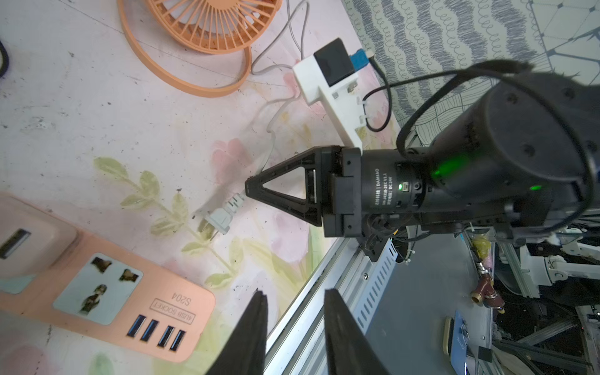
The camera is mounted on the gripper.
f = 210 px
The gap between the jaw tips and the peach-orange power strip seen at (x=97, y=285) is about 14.3 cm.
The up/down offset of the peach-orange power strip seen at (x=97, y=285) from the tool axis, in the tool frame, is 3.4 cm down.
